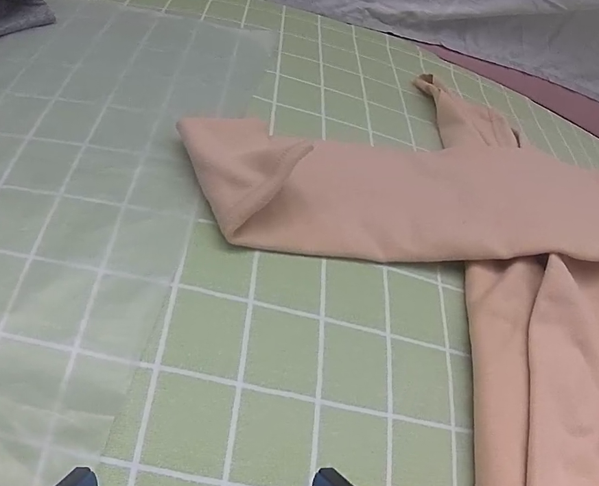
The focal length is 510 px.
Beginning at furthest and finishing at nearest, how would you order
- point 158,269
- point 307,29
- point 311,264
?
point 307,29, point 311,264, point 158,269

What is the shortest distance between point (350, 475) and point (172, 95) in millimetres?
280

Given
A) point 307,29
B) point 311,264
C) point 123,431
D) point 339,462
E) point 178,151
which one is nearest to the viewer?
point 123,431

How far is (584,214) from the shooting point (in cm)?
36.4

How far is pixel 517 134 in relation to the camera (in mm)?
444

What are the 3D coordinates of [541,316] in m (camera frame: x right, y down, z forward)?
(0.156, 0.038, 0.299)

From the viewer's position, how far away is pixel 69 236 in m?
0.250

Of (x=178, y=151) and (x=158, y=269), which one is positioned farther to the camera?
(x=178, y=151)

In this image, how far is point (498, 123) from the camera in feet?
1.452

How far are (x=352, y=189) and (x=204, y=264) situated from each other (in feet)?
0.396

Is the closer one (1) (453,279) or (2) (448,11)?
(1) (453,279)

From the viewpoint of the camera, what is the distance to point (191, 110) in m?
0.349

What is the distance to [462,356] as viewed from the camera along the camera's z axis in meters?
0.279

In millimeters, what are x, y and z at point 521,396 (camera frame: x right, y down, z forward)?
(126, 77, 257)

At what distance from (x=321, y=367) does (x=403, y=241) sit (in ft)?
0.359

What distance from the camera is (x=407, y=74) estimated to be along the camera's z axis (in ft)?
1.644

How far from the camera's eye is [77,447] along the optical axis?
7.14 inches

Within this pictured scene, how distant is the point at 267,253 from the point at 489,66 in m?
0.452

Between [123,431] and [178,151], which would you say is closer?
[123,431]

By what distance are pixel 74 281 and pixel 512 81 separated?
56.5 centimetres

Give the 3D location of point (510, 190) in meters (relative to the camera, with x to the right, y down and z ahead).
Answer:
(0.161, -0.046, 0.366)

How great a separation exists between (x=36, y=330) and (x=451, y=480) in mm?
214

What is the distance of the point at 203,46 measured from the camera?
418 mm
